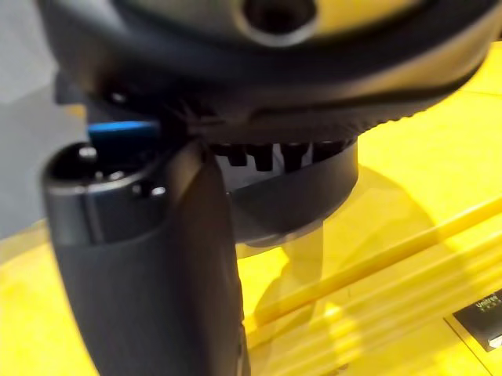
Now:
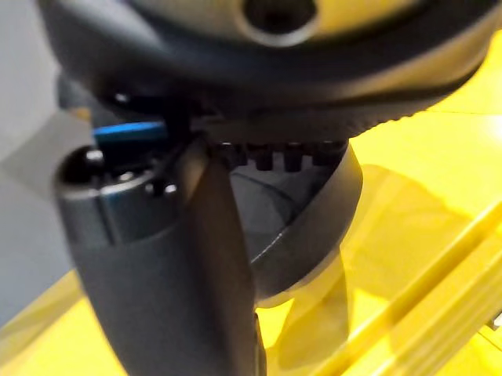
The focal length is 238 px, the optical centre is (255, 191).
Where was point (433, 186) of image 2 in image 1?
[471, 161]
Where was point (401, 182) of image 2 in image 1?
[439, 154]
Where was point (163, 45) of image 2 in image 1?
moved
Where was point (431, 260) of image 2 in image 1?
[452, 218]
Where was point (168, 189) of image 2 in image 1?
moved
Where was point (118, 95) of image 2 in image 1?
on the gripper
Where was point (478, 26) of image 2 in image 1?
on the gripper
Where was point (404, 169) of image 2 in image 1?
[444, 144]
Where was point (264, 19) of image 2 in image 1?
on the gripper
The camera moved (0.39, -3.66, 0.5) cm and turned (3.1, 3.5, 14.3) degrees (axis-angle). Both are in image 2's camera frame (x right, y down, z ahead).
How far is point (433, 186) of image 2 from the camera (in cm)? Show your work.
In image 1: (471, 161)
Lens distortion: small
Corrected for the turn = (471, 161) rotated by (-3.1, -3.5, -14.3) degrees = (432, 128)
Disparity in y = 128 - 186 = -58 px
Pixels from centre = 128 - 191 = -63 px
Depth = (focal length · move down - pixels from centre · move ahead) / disparity = (238 · (-3.66) - (-63) · 0.5) / (-58) = (-871.08 - (-31.5)) / (-58) = -839.58 / (-58) = 14.5 cm
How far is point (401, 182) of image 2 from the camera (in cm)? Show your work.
In image 1: (439, 154)
Lens distortion: small
Corrected for the turn = (439, 154) rotated by (-3.1, -3.5, -14.3) degrees = (403, 128)
Disparity in y = 128 - 182 = -54 px
Pixels from centre = 128 - 191 = -63 px
Depth = (focal length · move down - pixels from centre · move ahead) / disparity = (238 · (-3.66) - (-63) · 0.5) / (-54) = (-871.08 - (-31.5)) / (-54) = -839.58 / (-54) = 15.5 cm
